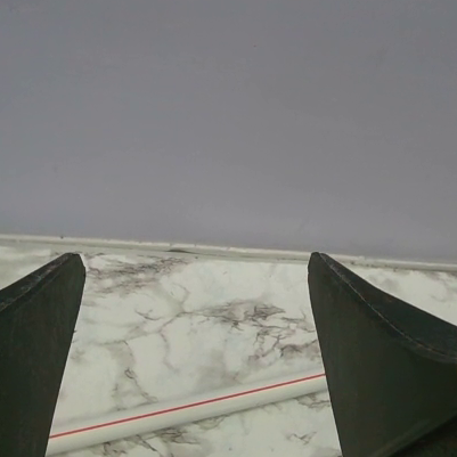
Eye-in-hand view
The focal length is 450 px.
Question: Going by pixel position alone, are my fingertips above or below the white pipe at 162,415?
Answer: above

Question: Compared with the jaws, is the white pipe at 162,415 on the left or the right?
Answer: left

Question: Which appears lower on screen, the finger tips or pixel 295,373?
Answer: pixel 295,373

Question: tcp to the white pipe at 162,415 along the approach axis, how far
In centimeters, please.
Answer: around 4.7 centimeters

